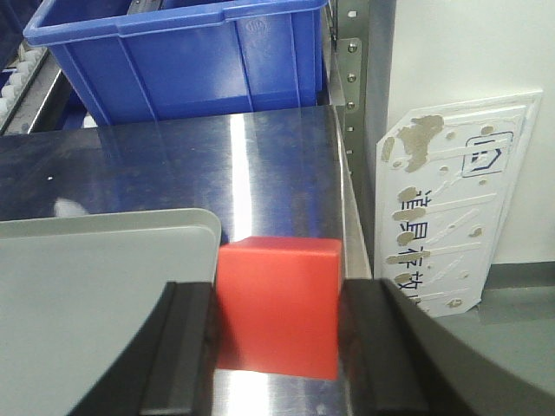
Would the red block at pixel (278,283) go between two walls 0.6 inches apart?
no
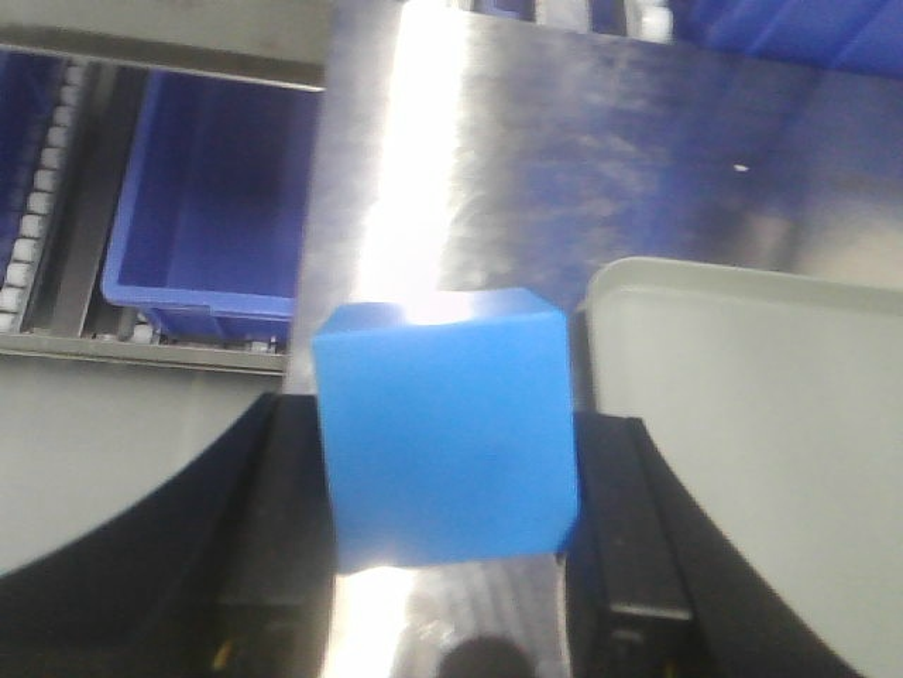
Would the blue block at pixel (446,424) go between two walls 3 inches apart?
yes
